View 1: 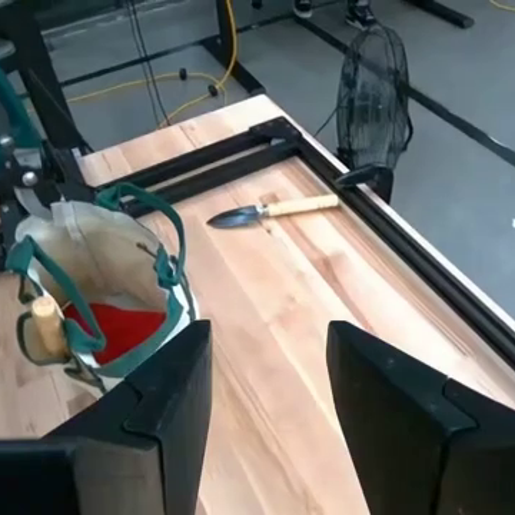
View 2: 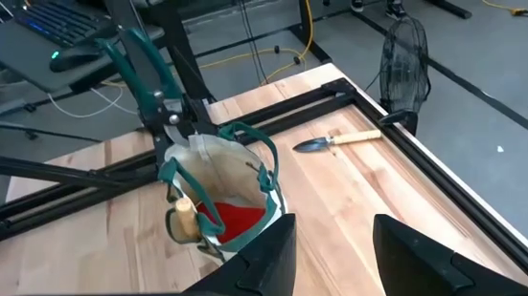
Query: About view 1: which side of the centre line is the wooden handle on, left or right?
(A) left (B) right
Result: A
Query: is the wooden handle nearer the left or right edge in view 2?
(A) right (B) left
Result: B
